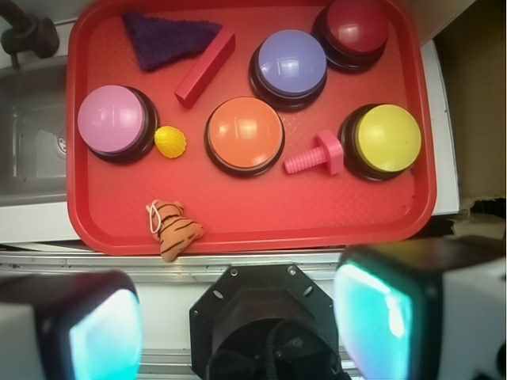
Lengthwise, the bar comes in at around 9.2 centimeters.
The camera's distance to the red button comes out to 26.3 centimeters.
